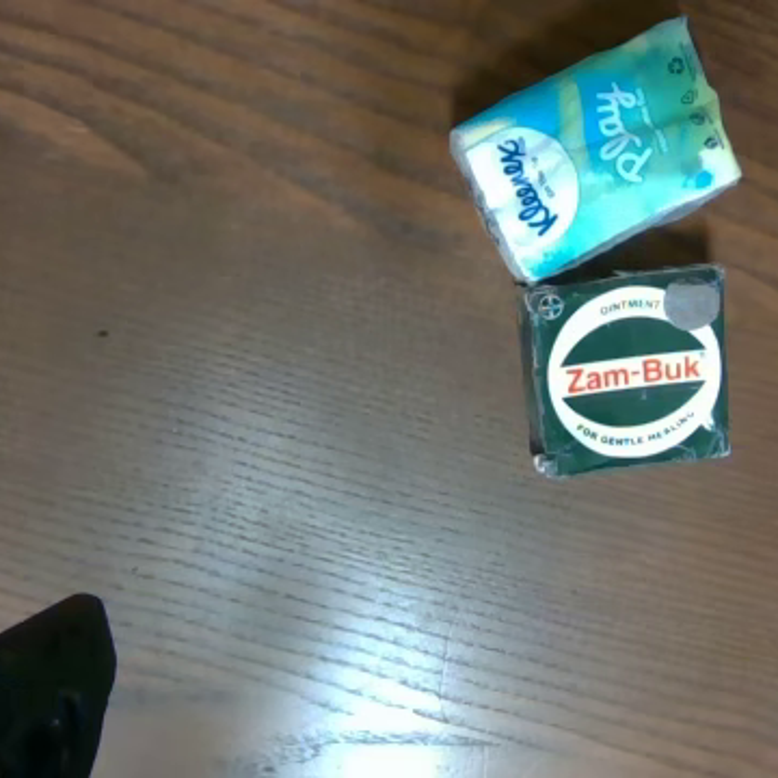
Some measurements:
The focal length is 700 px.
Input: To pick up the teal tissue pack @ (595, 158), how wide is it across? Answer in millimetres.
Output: 51 mm.
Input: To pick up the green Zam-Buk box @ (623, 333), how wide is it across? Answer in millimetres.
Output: 63 mm.
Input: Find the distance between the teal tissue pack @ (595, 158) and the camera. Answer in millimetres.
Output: 202 mm.
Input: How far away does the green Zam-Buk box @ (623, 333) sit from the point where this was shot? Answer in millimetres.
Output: 222 mm.
